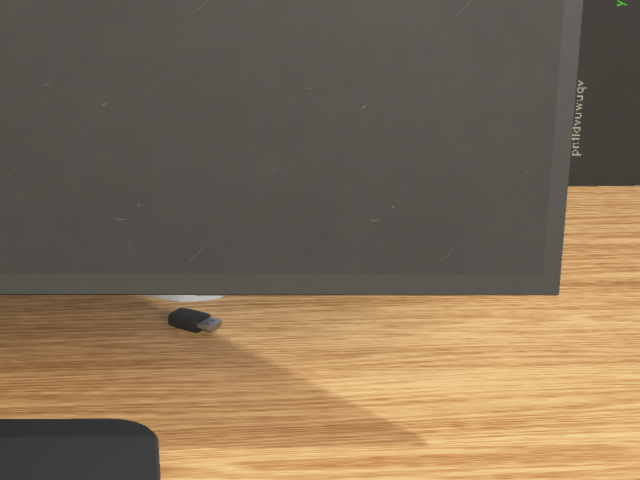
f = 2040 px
- range to the plug located at (193, 320) (inches): 49.0
- dist the plug located at (193, 320) to pixel (409, 289) (inches): 10.9
- pixel (90, 65) camera distance (inches): 37.2
- nearer the camera, pixel (598, 202) or pixel (425, 280): pixel (425, 280)
- pixel (186, 133) observed depth (inches): 37.8
